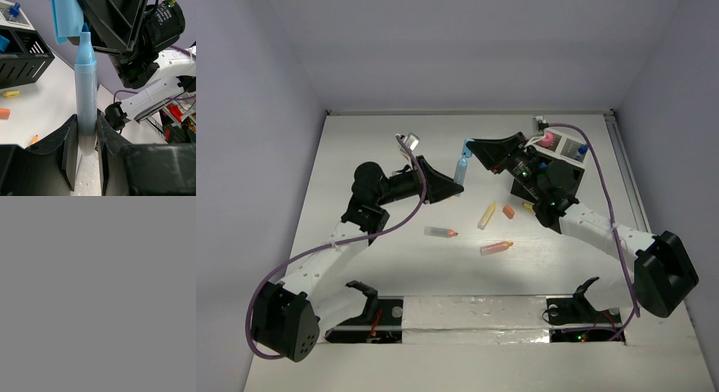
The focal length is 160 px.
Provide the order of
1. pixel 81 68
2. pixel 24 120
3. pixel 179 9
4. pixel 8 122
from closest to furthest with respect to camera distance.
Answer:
pixel 81 68 → pixel 179 9 → pixel 8 122 → pixel 24 120

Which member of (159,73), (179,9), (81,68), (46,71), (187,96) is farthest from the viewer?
(46,71)

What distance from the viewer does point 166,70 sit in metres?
0.35

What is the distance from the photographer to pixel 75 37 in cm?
15.9

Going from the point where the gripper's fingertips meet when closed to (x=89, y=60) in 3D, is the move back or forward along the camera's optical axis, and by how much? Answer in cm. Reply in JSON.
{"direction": "back", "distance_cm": 3.8}

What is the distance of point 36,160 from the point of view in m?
0.04

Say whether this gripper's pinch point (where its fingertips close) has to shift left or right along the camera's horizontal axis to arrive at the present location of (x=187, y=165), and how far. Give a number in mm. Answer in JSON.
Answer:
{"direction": "right", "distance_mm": 27}

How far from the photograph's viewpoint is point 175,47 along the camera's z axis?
0.38 metres

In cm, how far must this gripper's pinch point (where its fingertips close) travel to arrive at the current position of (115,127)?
41.9

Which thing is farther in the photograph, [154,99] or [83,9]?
[154,99]

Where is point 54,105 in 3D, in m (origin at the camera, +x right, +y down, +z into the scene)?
(-0.151, 0.025, 0.549)

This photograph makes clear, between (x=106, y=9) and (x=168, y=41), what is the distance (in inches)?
6.66

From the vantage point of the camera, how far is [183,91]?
0.47 m

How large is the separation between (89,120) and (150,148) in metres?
0.10

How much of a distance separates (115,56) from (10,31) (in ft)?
1.01

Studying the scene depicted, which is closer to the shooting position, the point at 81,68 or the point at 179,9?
the point at 81,68

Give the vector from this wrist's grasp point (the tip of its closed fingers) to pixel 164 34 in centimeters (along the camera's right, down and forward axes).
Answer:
(10.9, -11.3, 9.2)

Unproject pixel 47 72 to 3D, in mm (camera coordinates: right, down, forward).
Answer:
(-197, -100, 623)

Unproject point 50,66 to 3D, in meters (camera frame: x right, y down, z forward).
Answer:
(-0.195, -0.131, 0.657)

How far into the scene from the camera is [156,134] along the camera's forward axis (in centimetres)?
103.1

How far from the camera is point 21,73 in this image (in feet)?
1.42

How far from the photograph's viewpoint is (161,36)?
0.794 feet

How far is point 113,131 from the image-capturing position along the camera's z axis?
100mm

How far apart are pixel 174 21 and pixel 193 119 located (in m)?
5.20

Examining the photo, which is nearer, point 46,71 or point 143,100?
point 143,100

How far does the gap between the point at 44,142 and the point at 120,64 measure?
22.9 cm

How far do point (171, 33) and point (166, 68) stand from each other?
4.50 inches
